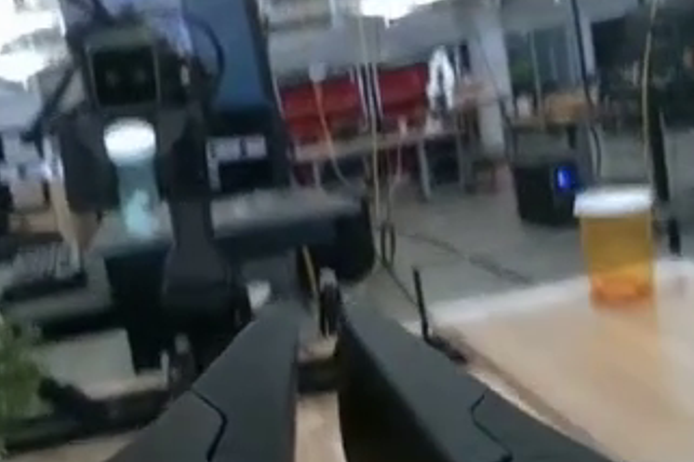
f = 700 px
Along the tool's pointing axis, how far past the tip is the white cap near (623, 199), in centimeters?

about 32.8 cm

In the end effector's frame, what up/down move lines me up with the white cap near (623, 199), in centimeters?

down: 9.3 cm

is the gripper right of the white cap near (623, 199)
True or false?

false

